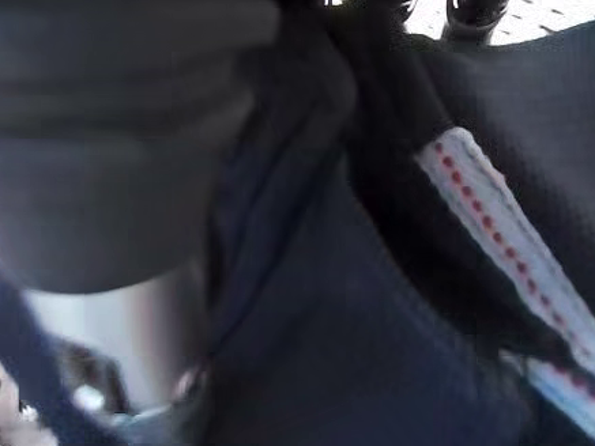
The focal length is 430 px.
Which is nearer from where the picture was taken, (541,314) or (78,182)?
(78,182)

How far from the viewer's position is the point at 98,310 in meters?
0.067

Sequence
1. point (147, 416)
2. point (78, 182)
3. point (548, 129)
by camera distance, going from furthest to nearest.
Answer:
point (548, 129) > point (147, 416) > point (78, 182)

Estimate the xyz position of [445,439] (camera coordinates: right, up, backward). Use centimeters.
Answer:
(2.8, -4.1, -7.9)

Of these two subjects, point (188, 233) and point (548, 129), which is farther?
point (548, 129)

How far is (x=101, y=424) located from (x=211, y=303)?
0.091 ft

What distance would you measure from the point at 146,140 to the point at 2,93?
1.5 cm

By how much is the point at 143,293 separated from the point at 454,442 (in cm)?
6.2

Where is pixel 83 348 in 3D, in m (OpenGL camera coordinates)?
(-0.034, -0.020, -0.071)

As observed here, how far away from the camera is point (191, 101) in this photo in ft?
0.187

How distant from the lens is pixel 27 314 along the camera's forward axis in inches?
3.48

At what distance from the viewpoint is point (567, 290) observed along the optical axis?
0.293 feet

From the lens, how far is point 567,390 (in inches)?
3.30

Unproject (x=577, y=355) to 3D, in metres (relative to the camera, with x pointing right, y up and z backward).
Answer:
(0.058, -0.027, -0.085)

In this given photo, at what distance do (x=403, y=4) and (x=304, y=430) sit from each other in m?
0.091

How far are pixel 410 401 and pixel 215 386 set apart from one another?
3.8 cm

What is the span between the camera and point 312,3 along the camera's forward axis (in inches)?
3.58

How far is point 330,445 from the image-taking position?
8.0 centimetres

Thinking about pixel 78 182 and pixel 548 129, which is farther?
pixel 548 129

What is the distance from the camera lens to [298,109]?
0.088 m

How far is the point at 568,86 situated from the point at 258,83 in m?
0.085

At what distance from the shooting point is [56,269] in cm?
6.3

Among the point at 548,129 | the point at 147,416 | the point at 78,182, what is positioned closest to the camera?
the point at 78,182
